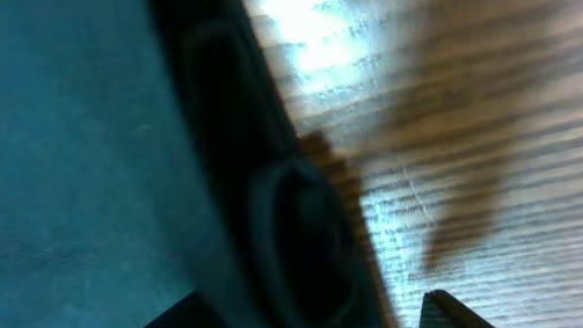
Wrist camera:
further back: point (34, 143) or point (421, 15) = point (34, 143)
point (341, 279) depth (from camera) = 10.4 cm
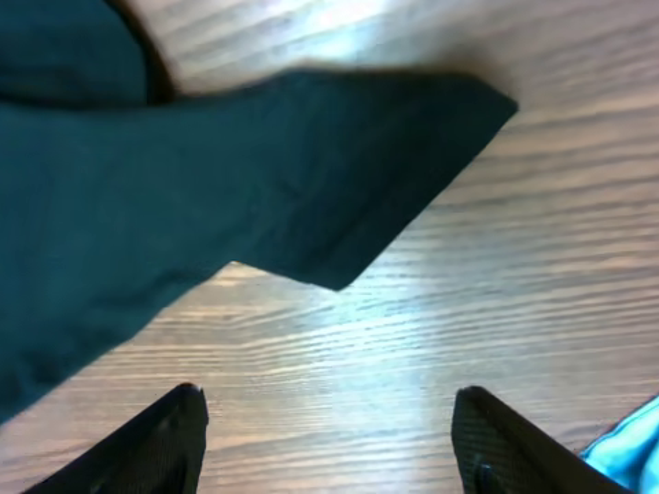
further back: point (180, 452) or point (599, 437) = point (599, 437)
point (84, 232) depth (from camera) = 22.3 cm
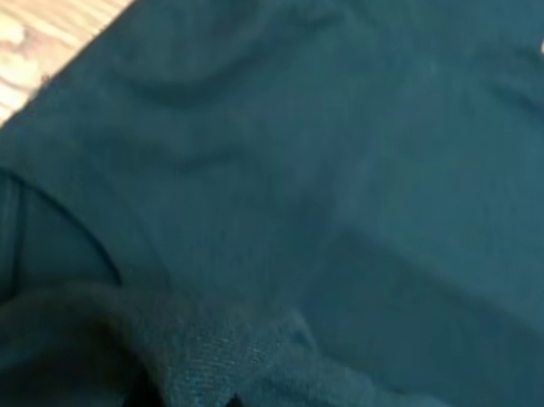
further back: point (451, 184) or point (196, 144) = point (451, 184)
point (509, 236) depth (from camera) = 28.6 cm
